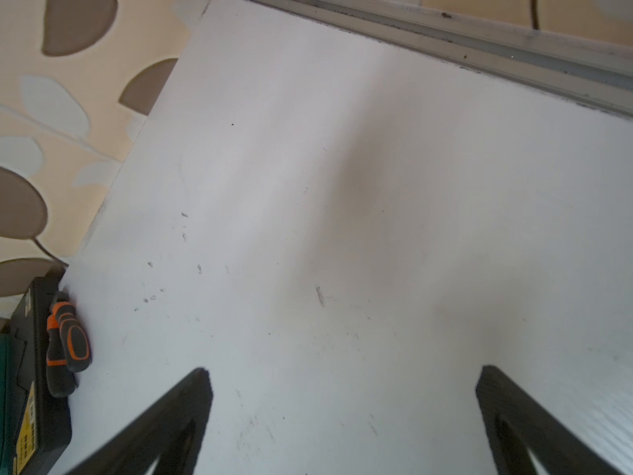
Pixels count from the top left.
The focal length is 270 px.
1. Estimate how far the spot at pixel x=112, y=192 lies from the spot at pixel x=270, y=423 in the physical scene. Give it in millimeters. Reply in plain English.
The vector from the spot at pixel x=270, y=423 to the spot at pixel x=112, y=192 has a length of 424 mm.
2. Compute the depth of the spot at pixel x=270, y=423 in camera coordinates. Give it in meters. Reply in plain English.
The spot at pixel x=270, y=423 has a depth from the camera of 0.198 m.
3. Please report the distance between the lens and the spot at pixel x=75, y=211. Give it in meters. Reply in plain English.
In this image, the depth of the spot at pixel x=75, y=211 is roughly 0.447 m.
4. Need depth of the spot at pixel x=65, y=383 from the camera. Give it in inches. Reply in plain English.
The estimated depth of the spot at pixel x=65, y=383 from the camera is 14.1 in.
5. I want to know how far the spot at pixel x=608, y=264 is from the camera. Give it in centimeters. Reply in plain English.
In this image, the depth of the spot at pixel x=608, y=264 is roughly 11.3 cm.
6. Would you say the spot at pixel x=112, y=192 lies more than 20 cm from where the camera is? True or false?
true
